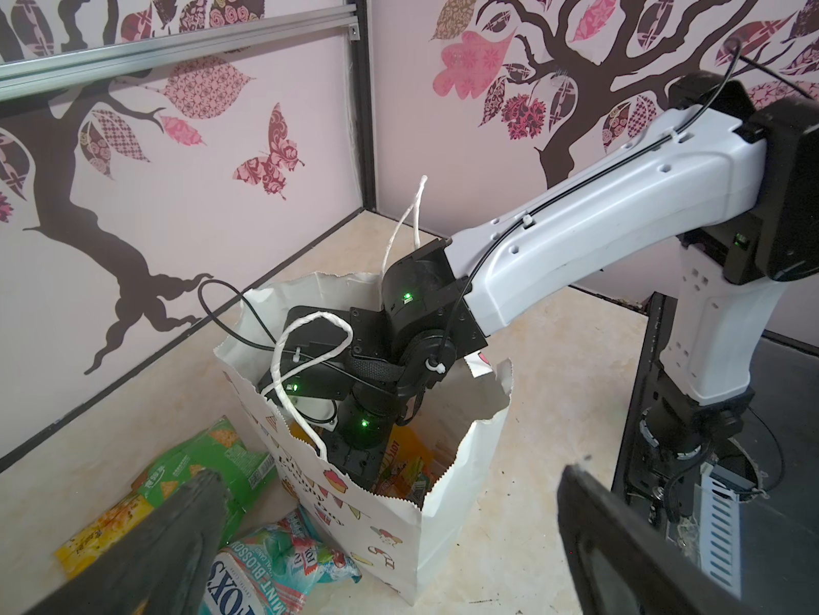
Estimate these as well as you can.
Q1. In the end effector frame, what up/down move lines me up with the white paper bag at pixel <399, 539>? Measure in meters. Leave out the unit. Count down as positive.
A1. +0.166

Q2. Under 0.9m from my fingertips to the green packet at pixel <215, 449>?
A2. yep

Q3. How far must the jaws travel forward to reach the level of the white paper bag at pixel <399, 539>? Measure in meters. Leave out the unit.
A3. 0.082

Q4. What's the left-right separation from the fingertips to the white paper bag at pixel <399, 539>? Measure in meters. Leave out the unit. Count right as positive.
A4. +0.011

